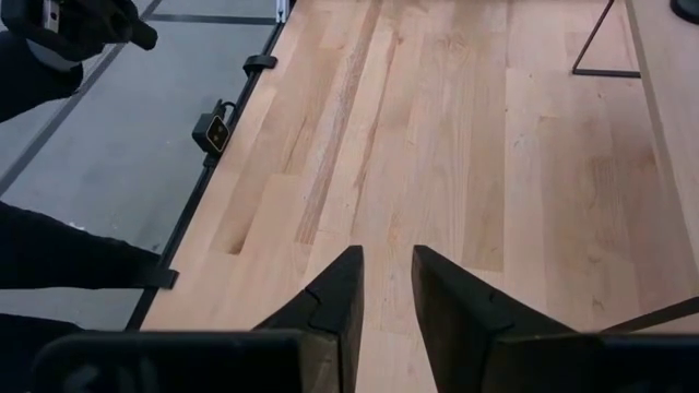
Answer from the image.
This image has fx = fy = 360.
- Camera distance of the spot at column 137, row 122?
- ~1.860 metres
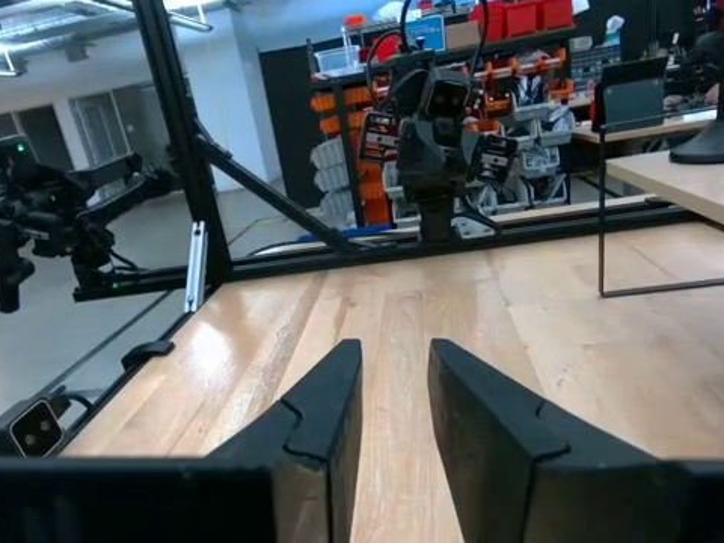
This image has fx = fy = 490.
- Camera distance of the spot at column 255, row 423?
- ~0.067 metres
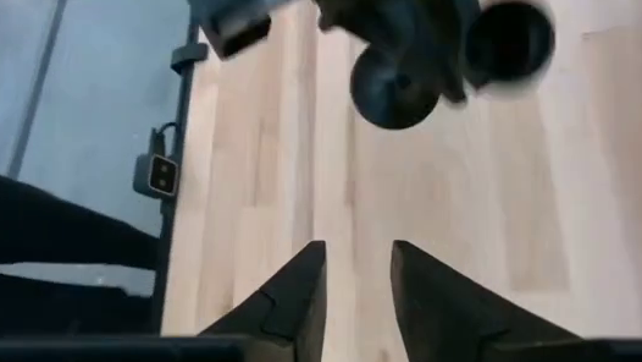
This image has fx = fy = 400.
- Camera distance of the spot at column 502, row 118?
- ~0.402 metres
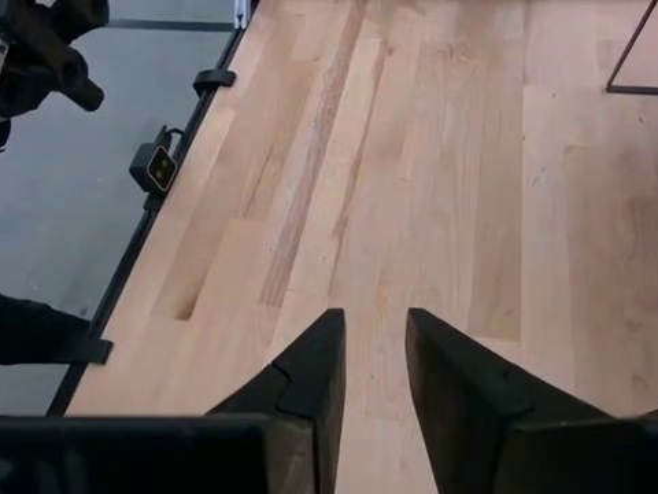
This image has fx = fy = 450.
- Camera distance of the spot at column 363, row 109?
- ~0.595 metres
